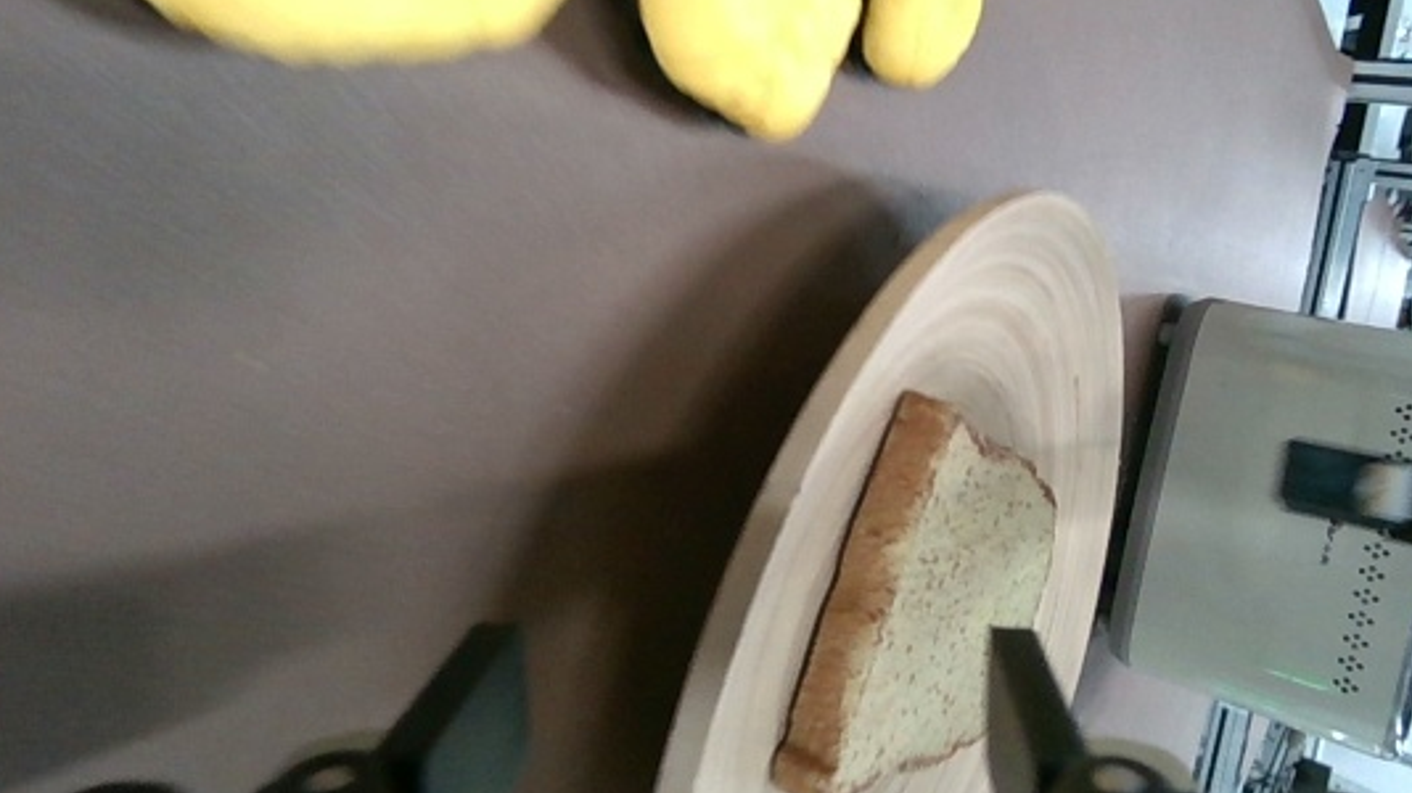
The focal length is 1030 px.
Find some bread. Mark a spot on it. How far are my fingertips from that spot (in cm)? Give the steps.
Where the fingertips would meet: pixel (753, 705), depth ~ 16.4 cm
Bread: pixel (929, 598), depth ~ 23.3 cm
Forward = object depth - fingertip depth = 23.3 - 16.4 = 6.9 cm
Right of the fingertips ~ 3.6 cm
Down from the fingertips ~ 0.2 cm
Straight-line distance = sqrt(forward**2 + right**2 + down**2) = sqrt(6.9**2 + 3.6**2 + 0.2**2) = 7.8 cm
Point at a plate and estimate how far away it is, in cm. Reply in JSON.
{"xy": [1024, 310], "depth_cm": 29.8}
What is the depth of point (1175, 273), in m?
0.644
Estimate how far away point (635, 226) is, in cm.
21.4
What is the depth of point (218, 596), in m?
0.152
